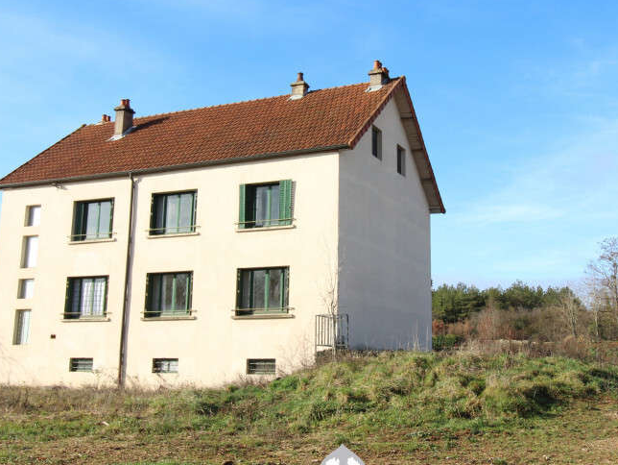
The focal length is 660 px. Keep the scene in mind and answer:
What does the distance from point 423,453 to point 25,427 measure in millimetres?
8291

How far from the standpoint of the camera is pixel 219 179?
71.3ft

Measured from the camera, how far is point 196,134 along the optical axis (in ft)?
78.4

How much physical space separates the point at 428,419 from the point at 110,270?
13851mm

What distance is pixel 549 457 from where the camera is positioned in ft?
33.1

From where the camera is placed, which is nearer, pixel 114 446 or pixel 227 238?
pixel 114 446

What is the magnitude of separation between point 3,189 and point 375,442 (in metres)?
19.7

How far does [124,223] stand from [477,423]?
14.8 meters

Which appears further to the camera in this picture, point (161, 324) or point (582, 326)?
point (582, 326)

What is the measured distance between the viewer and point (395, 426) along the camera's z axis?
12.5 metres

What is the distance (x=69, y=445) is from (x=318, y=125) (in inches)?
506

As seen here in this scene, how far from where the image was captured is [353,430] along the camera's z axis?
12475mm

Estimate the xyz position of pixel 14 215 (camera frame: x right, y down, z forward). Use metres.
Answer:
(-10.90, -0.63, 25.20)

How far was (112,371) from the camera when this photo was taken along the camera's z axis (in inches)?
876

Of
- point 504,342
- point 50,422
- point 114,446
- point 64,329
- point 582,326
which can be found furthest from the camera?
point 582,326

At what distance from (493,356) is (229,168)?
10181 mm

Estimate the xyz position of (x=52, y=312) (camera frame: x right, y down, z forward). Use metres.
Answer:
(-8.97, 2.80, 23.70)

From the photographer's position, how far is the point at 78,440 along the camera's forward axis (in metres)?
12.3

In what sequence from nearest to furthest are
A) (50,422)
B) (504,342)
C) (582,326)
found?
(50,422)
(504,342)
(582,326)

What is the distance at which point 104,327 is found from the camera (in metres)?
22.7

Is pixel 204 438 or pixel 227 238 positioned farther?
pixel 227 238

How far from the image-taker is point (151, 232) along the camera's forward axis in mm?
22613

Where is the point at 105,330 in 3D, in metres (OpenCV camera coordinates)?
(-6.83, 3.27, 22.66)
